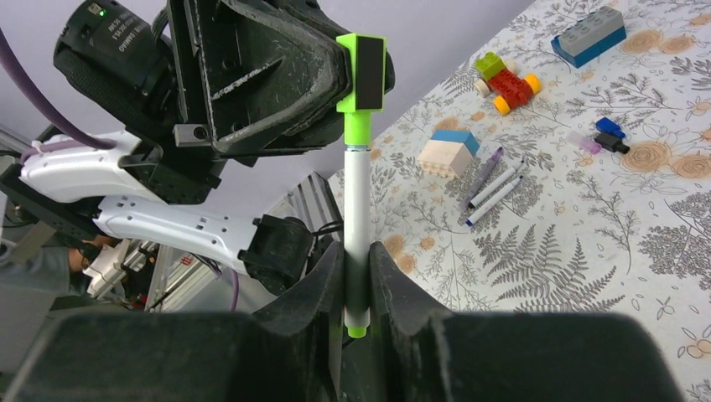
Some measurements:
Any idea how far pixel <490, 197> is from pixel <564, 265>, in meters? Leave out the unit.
0.129
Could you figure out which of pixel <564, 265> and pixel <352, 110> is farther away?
pixel <564, 265>
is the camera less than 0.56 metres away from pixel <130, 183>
yes
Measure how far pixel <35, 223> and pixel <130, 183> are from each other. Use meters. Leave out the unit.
0.525
